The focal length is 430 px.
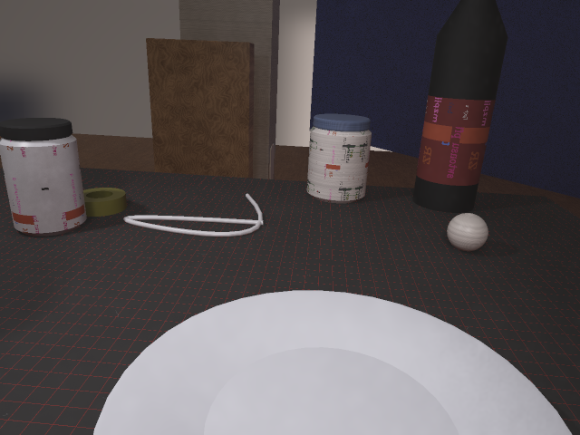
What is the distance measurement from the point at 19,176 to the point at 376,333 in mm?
388

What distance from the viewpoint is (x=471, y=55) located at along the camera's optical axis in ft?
1.770

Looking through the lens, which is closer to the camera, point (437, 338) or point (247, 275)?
point (437, 338)

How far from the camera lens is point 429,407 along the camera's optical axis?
0.841 feet

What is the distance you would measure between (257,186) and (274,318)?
396mm

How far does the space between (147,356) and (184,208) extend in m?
0.332

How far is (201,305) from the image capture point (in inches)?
14.05

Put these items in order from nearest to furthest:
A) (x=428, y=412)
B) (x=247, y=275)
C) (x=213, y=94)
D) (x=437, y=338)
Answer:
(x=428, y=412)
(x=437, y=338)
(x=247, y=275)
(x=213, y=94)

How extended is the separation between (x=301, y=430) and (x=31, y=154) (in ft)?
1.254

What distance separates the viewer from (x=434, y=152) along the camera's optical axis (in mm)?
596

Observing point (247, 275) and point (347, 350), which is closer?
point (347, 350)

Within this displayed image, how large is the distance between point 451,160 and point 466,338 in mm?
345

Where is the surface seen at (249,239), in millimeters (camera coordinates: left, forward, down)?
(46, 490, 25)

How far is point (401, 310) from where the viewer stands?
0.328 meters

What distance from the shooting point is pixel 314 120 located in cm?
61.5

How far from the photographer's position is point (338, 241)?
496 mm

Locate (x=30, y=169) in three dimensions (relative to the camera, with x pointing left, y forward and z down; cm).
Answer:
(26.7, 44.3, -5.0)

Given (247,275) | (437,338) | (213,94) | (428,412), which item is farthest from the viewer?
(213,94)

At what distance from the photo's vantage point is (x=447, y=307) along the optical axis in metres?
0.370

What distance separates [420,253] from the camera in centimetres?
47.5

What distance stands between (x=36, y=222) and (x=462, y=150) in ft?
1.726

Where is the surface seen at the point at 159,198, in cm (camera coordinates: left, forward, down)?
(18.5, 61.3, -2.6)
